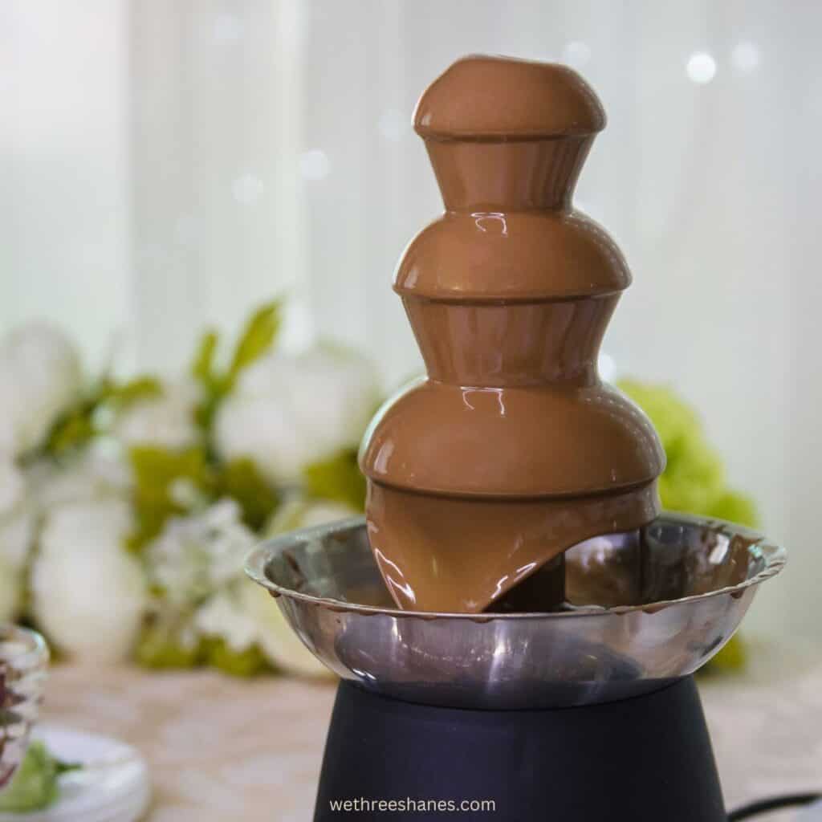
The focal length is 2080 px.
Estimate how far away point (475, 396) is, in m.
0.86
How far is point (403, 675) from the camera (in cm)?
82.7
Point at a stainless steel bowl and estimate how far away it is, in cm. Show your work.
Position in the image: (525, 649)
Opposite edges: (291, 624), (747, 608)
Size in the image = √((747 − 291)² + (624 − 608)²) = 456 px
Actual size ≈ 18.2 cm
Depth = focal length × actual size ÷ size in the image = 2080 × 18.2 ÷ 456 = 83.0 cm
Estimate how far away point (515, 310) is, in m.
0.84
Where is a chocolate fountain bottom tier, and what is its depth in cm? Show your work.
Position in the image: (485, 543)
Opposite edges: (374, 555), (655, 514)
Size in the image = √((655 − 374)² + (555 − 514)²) = 284 px
Actual size ≈ 11.8 cm
Depth = focal length × actual size ÷ size in the image = 2080 × 11.8 ÷ 284 = 86.4 cm
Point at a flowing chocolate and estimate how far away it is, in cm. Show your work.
Position in the image: (504, 356)
Opposite edges: (491, 607), (520, 60)
Size in the image = √((520 − 491)² + (607 − 60)²) = 548 px
Actual size ≈ 22.6 cm
Depth = focal length × actual size ÷ size in the image = 2080 × 22.6 ÷ 548 = 85.8 cm
